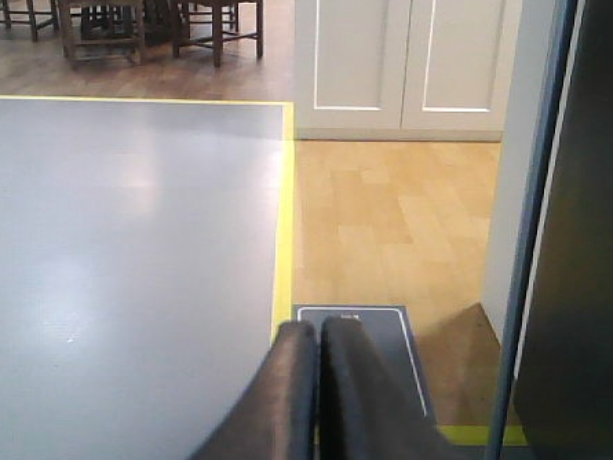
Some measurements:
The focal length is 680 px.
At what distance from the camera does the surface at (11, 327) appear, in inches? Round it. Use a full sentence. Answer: In camera coordinates, the surface at (11, 327) has a depth of 67 in.
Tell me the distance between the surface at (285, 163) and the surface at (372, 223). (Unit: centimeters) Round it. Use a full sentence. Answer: Measured in 3D, the distance from the surface at (285, 163) to the surface at (372, 223) is 52 cm.
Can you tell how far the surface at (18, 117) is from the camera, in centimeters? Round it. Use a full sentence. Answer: Along the camera's viewing axis, the surface at (18, 117) is 315 cm out.
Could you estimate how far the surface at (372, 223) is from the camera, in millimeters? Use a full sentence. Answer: The surface at (372, 223) lies at roughly 2288 mm from the camera.
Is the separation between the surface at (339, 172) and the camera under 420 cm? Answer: yes
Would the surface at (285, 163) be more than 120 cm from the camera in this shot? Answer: yes
